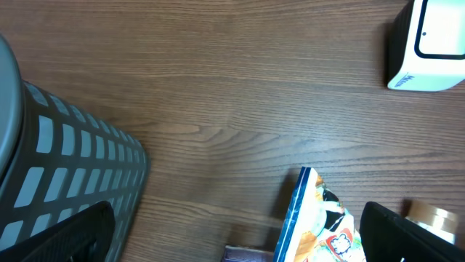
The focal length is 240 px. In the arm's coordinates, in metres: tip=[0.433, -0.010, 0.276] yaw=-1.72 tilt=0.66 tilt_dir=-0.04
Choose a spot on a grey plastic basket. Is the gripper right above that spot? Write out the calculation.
Grey plastic basket: at (75, 164)
Where the gripper would land: (248, 188)
Error right in the image ≈ -0.140 m
Error up in the image ≈ 0.025 m
Image right, in the arm's axes = (cos(yaw), sin(yaw)) = (cos(-1.72), sin(-1.72)) = (-0.149, -0.989)
Image up, in the arm's axes = (-sin(yaw), cos(yaw)) = (0.989, -0.149)
Move = error right × image right + error up × image up = -0.140 × (-0.149, -0.989) + 0.025 × (0.989, -0.149) = (0.046, 0.135) m
New position = tip + move = (0.433, -0.010) + (0.046, 0.135) = (0.479, 0.125) m
Distance to move = √(0.046² + 0.135²) = 0.143 m
Lined up (within 0.02 m)? 0.143 ≥ 0.02, so no
